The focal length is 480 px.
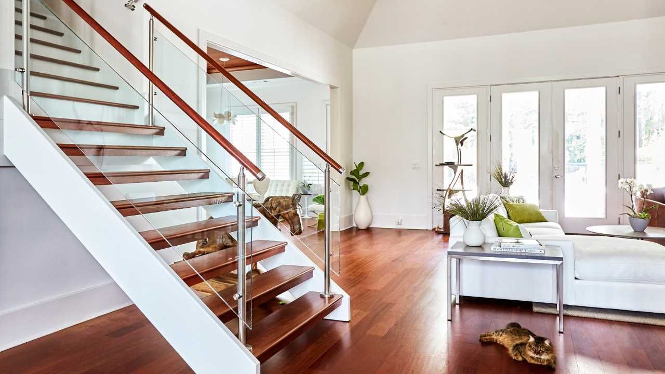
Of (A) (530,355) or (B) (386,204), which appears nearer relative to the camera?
(A) (530,355)

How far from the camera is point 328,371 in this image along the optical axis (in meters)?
2.48

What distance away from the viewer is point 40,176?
8.59 ft

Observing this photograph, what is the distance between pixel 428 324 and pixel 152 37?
9.76ft

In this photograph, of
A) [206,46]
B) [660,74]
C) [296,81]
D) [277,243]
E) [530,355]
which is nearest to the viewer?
[530,355]

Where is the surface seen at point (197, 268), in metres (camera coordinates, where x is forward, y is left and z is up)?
(2.48, 0.70, -0.42)

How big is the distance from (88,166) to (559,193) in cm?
652

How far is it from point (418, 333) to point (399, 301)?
2.35ft

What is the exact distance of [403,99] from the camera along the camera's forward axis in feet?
25.9

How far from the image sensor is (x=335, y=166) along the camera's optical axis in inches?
132

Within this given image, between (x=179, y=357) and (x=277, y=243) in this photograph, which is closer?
(x=179, y=357)

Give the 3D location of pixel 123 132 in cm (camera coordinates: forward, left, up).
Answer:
(290, 126, 33)

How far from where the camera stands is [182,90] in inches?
144

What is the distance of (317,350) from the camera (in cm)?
277

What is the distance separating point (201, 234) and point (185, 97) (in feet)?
5.10

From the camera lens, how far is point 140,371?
8.23 ft

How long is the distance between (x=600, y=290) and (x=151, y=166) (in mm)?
3055

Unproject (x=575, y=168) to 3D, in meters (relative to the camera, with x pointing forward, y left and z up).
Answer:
(7.07, -3.57, 0.27)

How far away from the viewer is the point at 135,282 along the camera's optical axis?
2.42 m

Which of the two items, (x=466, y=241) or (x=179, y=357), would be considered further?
(x=466, y=241)

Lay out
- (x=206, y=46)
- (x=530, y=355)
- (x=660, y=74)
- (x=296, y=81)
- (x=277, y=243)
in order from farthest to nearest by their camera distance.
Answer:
(x=296, y=81)
(x=660, y=74)
(x=206, y=46)
(x=277, y=243)
(x=530, y=355)

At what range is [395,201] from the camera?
26.2 ft

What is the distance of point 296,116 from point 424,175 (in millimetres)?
3094
